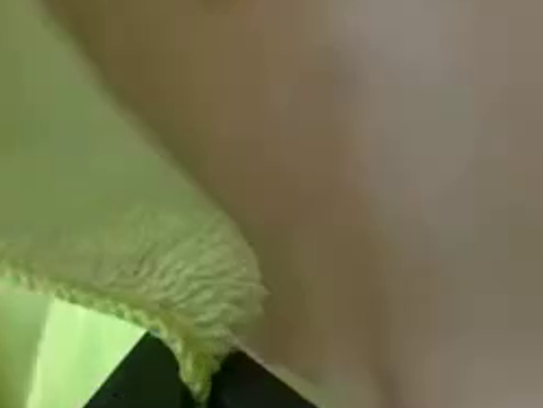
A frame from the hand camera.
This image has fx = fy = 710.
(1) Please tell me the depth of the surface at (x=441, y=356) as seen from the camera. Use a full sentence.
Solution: From where the picture was taken, the surface at (x=441, y=356) is about 265 mm away.
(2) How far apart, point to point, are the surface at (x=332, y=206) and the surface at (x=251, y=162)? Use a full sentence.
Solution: The distance from the surface at (x=332, y=206) to the surface at (x=251, y=162) is 35 mm.
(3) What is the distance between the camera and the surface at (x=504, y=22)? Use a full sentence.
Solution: In camera coordinates, the surface at (x=504, y=22) has a depth of 262 mm.
